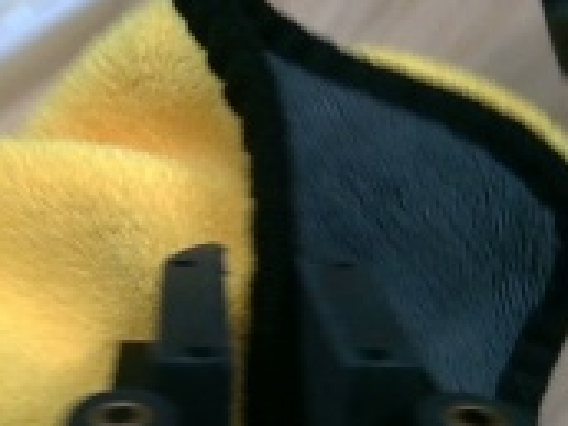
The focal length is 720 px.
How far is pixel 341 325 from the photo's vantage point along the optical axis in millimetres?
85

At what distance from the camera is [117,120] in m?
0.147

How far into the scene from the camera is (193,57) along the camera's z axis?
14.4cm

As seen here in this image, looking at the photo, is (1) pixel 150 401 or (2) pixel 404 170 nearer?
(1) pixel 150 401

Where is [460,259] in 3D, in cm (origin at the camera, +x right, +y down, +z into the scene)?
(3.2, 0.9, 13.6)

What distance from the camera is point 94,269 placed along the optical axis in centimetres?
11.3

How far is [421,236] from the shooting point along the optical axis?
135 mm

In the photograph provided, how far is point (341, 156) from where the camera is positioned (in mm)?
140

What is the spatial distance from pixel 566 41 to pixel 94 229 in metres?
0.122

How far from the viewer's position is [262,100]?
133mm

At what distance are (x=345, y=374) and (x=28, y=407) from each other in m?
0.046

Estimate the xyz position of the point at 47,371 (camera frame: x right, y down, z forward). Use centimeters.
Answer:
(-3.4, 2.3, 9.9)

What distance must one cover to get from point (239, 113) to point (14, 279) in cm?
5.2

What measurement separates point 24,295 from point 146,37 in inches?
2.42

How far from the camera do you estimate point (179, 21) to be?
147 millimetres

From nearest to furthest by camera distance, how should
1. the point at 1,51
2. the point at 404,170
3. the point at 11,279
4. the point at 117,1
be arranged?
the point at 11,279 → the point at 404,170 → the point at 1,51 → the point at 117,1

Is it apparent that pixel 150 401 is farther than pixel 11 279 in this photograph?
No

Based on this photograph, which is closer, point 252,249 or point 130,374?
point 130,374

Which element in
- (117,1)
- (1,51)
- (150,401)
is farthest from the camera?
(117,1)

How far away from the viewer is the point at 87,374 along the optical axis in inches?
3.98

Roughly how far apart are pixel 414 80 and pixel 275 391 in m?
0.074

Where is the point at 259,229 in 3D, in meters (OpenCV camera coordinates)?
(-0.004, 0.003, 0.116)
